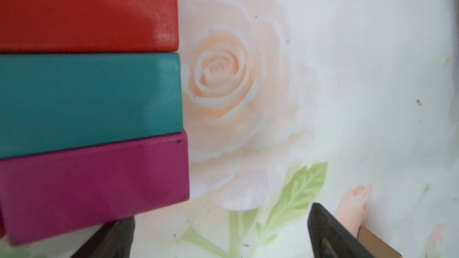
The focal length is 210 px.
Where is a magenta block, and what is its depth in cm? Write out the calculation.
Location: (63, 192)
Edge pixels: (88, 147), (101, 223)
Apparent span = sqrt((101 - 88)**2 + (223 - 147)**2) = 77 px
True span ~ 2.8 cm
Depth = focal length * true span / apparent span = 210 * 2.8 / 77 = 7.6 cm
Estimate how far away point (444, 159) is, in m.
0.205
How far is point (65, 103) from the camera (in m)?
0.071
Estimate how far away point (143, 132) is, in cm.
8.2
